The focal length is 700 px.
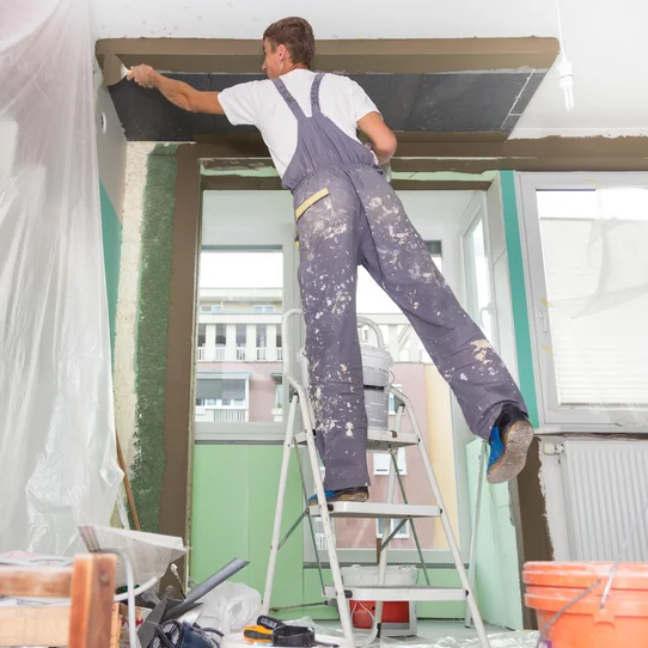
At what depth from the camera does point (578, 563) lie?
46.5 inches

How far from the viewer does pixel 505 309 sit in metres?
3.00

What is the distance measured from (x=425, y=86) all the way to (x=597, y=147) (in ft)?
3.11

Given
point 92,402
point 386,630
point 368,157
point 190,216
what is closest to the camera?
point 92,402

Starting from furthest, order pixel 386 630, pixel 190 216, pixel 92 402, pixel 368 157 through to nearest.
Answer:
pixel 190 216 → pixel 386 630 → pixel 368 157 → pixel 92 402

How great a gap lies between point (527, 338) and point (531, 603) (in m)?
1.76

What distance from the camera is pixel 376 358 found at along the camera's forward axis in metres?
2.11

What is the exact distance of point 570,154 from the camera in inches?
123

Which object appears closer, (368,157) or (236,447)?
(368,157)

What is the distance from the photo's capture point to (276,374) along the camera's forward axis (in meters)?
3.31

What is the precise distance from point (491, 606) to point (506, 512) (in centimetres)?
48

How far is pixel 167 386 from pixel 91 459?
1.16 metres

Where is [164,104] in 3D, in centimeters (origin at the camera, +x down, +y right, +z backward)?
(-87, -64, -275)

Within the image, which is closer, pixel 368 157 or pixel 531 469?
pixel 368 157

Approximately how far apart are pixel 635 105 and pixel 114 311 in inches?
93.0

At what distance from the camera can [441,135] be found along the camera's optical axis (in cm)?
305

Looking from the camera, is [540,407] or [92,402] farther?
[540,407]

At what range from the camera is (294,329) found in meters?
3.25

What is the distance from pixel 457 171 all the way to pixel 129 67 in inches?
57.9

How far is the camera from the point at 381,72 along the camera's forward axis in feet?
8.59

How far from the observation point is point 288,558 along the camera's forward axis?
9.68ft

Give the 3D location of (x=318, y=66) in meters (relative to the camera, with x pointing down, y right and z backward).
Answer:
(-0.96, -0.02, -2.59)

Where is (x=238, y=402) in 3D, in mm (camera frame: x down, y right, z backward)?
(362, -396, -3229)
